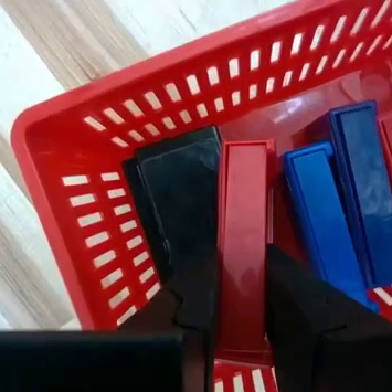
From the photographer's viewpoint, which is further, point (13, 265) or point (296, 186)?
point (13, 265)

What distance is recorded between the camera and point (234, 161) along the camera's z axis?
10.0 cm

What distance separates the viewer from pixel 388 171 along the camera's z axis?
119 millimetres

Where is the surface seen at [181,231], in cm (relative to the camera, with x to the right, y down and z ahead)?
(-0.5, 1.3, 13.1)

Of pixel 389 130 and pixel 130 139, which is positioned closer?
pixel 389 130

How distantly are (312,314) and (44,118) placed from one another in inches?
3.38

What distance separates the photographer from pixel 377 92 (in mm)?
148

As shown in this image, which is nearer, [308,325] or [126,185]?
[308,325]

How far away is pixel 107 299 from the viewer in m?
0.12

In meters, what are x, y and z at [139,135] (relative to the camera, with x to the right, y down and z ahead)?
(-0.021, -0.023, 0.137)

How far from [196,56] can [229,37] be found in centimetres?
1.0

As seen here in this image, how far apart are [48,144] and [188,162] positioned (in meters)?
0.05

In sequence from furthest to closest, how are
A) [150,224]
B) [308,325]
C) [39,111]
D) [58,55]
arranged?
1. [58,55]
2. [150,224]
3. [39,111]
4. [308,325]

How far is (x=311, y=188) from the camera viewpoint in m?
0.12

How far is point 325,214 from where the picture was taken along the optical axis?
11.6cm

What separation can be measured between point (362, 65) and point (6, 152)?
159mm

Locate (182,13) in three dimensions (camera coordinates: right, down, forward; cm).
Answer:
(-0.6, -7.8, 15.5)

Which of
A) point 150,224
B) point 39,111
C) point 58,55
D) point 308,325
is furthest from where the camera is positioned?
point 58,55

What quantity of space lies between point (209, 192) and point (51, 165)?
0.172ft

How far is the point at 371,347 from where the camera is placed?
44 mm

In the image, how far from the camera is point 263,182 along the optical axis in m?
0.10

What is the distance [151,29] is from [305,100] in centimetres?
7.3

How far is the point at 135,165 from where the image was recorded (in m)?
0.14
